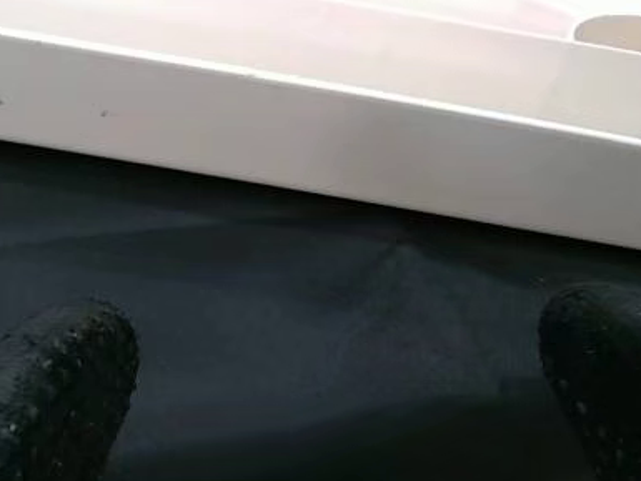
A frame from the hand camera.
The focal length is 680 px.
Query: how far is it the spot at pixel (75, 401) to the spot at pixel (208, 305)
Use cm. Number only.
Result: 8.8
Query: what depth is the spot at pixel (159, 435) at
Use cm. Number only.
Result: 14.0
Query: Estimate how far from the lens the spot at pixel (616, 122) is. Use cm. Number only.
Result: 22.3
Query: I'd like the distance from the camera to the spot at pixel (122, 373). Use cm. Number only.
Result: 9.2
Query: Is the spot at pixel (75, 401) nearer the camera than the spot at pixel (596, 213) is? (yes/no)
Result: Yes
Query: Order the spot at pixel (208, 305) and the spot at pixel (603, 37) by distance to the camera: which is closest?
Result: spot at pixel (208, 305)
